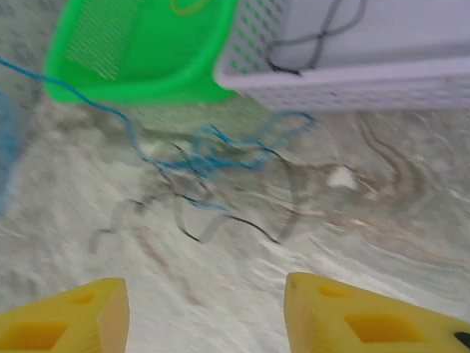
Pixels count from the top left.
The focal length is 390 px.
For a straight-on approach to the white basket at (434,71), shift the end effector 5 in to the right and 1 in up.
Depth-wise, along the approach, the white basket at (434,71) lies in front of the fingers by 6 in.
